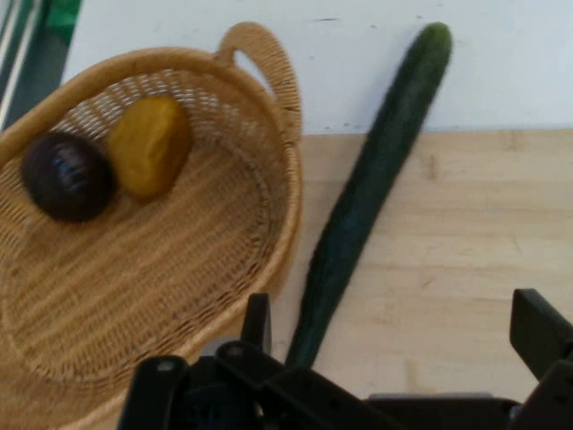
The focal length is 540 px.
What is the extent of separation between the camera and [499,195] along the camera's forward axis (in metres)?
0.44

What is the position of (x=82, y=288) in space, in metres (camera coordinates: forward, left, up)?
(0.486, 0.182, -0.066)

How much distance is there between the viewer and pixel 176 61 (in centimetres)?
46.3

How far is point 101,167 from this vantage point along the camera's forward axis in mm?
470

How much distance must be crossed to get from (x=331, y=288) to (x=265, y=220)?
0.09 m

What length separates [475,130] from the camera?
468 mm

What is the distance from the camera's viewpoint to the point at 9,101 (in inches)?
27.91

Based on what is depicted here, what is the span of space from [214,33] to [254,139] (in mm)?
166

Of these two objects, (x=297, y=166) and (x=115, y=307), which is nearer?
(x=297, y=166)

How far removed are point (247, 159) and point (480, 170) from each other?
199 mm

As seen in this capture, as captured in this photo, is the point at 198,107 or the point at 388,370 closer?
the point at 388,370

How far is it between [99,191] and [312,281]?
201 mm

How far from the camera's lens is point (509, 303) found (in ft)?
1.34

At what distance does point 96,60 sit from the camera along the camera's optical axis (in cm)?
60.7

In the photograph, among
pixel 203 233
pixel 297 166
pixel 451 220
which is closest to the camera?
pixel 297 166

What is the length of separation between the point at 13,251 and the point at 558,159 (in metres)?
0.48

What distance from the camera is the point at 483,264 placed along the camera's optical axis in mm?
422

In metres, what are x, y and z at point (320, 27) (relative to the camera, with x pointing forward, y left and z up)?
(0.549, -0.034, 0.189)

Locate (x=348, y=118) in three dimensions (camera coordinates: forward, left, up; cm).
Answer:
(50.8, -5.8, 9.0)

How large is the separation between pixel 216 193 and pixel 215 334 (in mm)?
149

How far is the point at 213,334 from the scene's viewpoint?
38.1 cm

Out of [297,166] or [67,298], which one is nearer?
[297,166]

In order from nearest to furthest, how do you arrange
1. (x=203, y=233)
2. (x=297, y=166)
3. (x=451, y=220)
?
(x=297, y=166) → (x=451, y=220) → (x=203, y=233)
